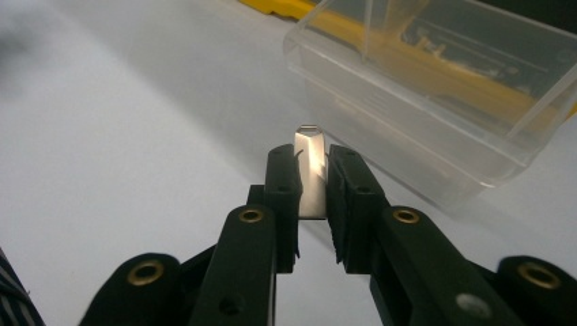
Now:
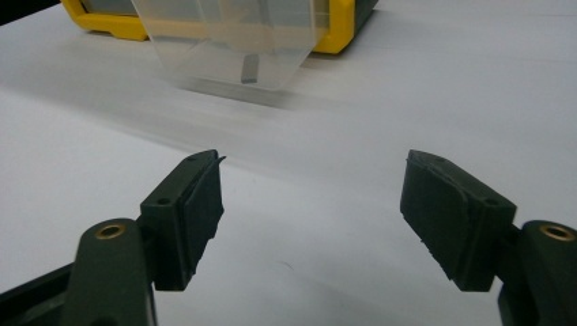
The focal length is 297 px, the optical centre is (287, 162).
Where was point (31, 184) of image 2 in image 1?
[174, 235]
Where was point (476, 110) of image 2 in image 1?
out of view
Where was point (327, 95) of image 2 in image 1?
[499, 202]
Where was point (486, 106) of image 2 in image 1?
out of view
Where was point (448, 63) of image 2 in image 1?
out of view
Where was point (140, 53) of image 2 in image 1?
[266, 40]
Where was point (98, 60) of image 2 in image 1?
[219, 40]
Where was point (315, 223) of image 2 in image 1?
out of view
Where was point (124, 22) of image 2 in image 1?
out of view
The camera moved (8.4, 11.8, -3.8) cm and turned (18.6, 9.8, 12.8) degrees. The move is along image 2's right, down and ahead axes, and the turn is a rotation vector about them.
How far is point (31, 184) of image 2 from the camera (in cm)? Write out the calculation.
Same point in image 1: (174, 235)
Lens distortion: small
Corrected for the turn = (174, 235) rotated by (-18.6, -9.8, -12.8) degrees = (122, 402)
Disparity in y = 402 - 184 = 218 px
Pixels from centre = 402 - 162 = 240 px
Depth = (focal length * move down - pixels from centre * move ahead) / disparity = (297 * 11.8 - 240 * (-3.8)) / 218 = (3504.6 - (-912)) / 218 = 4416.6 / 218 = 20.3 cm
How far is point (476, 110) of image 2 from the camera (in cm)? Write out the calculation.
Same point in image 1: out of view, so can't triangulate
Depth by eye ≈ 20.9 cm
